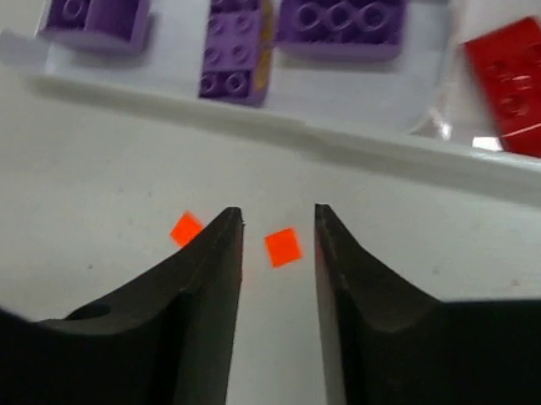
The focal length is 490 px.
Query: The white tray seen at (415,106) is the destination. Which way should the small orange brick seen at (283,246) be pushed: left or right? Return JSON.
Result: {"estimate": "right"}
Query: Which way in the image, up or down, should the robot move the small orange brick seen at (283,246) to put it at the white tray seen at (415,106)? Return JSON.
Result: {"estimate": "up"}
